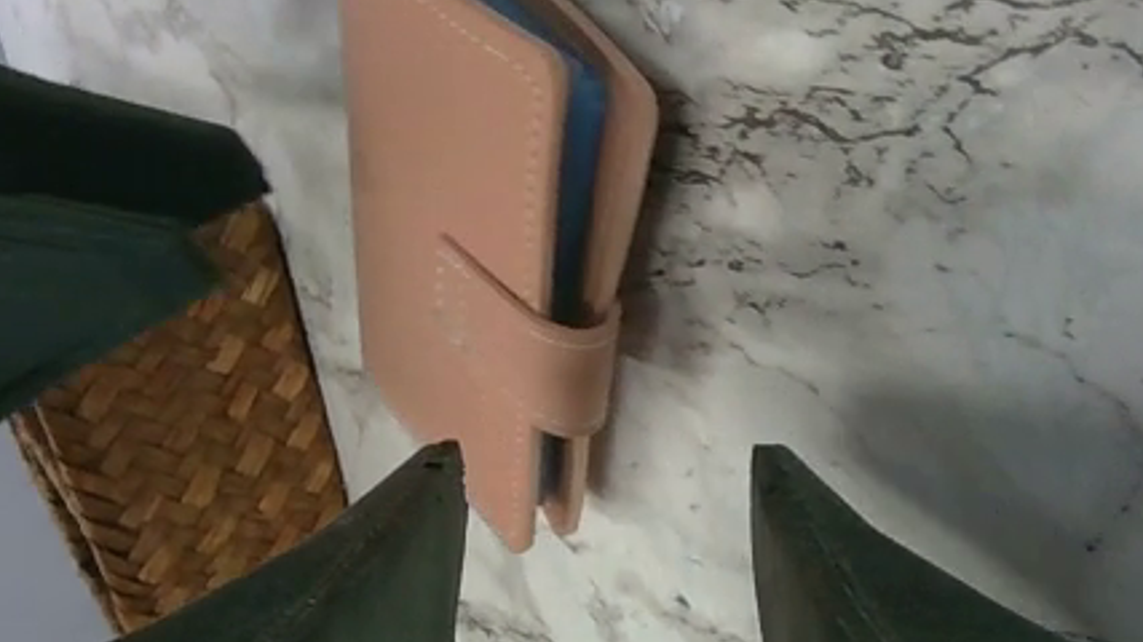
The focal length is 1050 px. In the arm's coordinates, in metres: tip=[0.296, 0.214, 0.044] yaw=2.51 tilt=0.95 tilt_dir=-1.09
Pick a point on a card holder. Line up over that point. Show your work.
Card holder: at (491, 333)
Spot straight below the gripper: (758, 394)
Error right in the image ≈ -0.037 m
Error up in the image ≈ 0.005 m
Image right, in the arm's axes = (cos(yaw), sin(yaw)) = (cos(2.51), sin(2.51)) = (-0.807, 0.590)
Image up, in the arm's axes = (-sin(yaw), cos(yaw)) = (-0.590, -0.807)
Move = error right × image right + error up × image up = -0.037 × (-0.807, 0.590) + 0.005 × (-0.590, -0.807) = (0.027, -0.026) m
New position = tip + move = (0.296, 0.214) + (0.027, -0.026) = (0.323, 0.188) m
Length of the move = √(0.027² + (-0.026)²) = 0.037 m
Already lined up (within 0.02 m)? 0.037 ≥ 0.02, so no
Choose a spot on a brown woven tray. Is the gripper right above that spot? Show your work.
Brown woven tray: at (183, 461)
Spot straight below the gripper: (758, 394)
Error right in the image ≈ -0.202 m
Error up in the image ≈ -0.100 m
Image right, in the arm's axes = (cos(yaw), sin(yaw)) = (cos(2.51), sin(2.51)) = (-0.807, 0.590)
Image up, in the arm's axes = (-sin(yaw), cos(yaw)) = (-0.590, -0.807)
Move = error right × image right + error up × image up = -0.202 × (-0.807, 0.590) + (-0.100) × (-0.590, -0.807) = (0.222, -0.038) m
New position = tip + move = (0.296, 0.214) + (0.222, -0.038) = (0.518, 0.176) m
Length of the move = √(0.222² + (-0.038)²) = 0.225 m
Lined up (within 0.02 m)? 0.225 ≥ 0.02, so no
